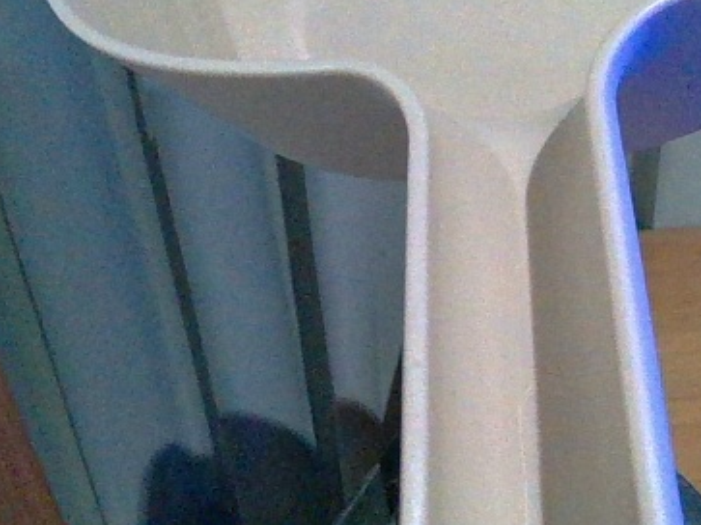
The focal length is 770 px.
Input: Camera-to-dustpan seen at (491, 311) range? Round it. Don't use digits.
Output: eleven centimetres
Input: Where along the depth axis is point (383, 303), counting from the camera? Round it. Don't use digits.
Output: eighty-one centimetres
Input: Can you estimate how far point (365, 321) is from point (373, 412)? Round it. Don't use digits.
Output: twelve centimetres
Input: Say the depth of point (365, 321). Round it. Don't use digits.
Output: eighty-two centimetres
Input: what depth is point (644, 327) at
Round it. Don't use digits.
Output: eight centimetres
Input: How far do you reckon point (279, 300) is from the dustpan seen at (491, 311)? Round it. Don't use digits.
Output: seventy-four centimetres
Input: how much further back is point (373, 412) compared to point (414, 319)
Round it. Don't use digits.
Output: seventy-eight centimetres
